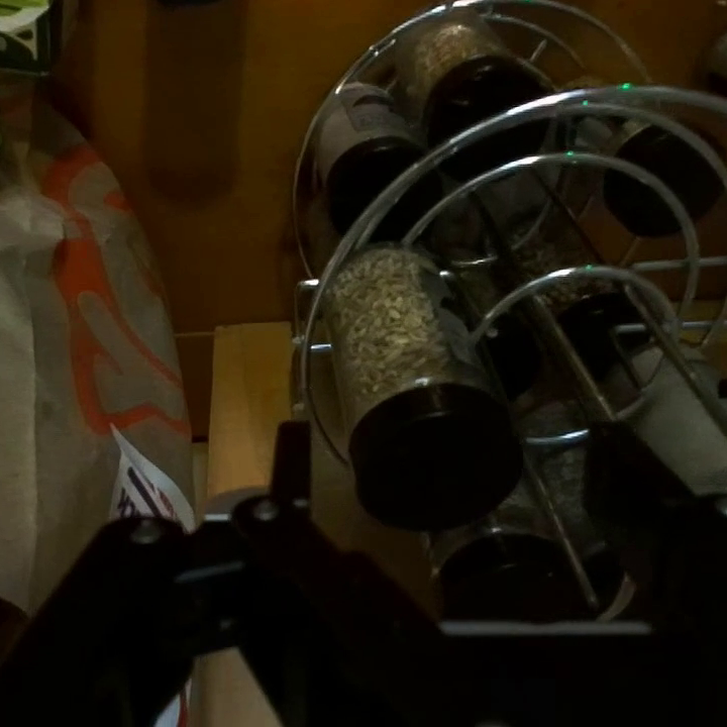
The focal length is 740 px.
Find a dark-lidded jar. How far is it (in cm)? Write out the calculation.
Pixel: (436, 457)
Edges: (343, 402), (487, 371)
Span in pixels = √((487 - 343)² + (402 - 371)²) = 147 px
True span ≈ 3.9 cm
Depth = focal length · true span / span in pixels = 740 · 3.9 / 147 = 19.6 cm
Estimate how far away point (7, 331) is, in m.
0.21
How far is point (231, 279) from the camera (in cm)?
41.3
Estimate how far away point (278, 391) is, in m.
0.39
